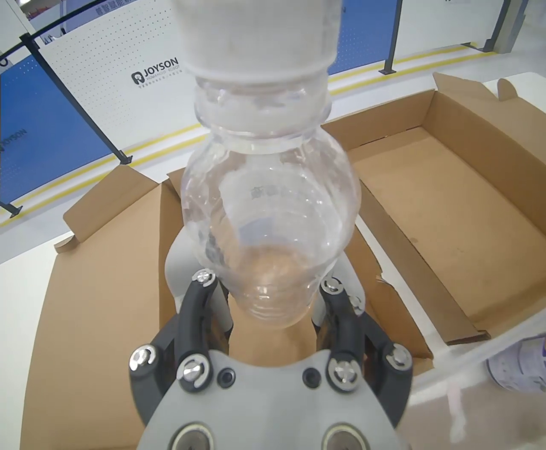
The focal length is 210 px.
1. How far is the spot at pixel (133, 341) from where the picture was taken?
19.9 cm
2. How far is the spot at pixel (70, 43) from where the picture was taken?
130.6 cm
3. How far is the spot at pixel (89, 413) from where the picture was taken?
18.5 cm
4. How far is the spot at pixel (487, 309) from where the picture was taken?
20.2 cm
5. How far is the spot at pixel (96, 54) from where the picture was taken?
141.4 cm
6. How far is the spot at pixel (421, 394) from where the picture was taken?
17.9 cm
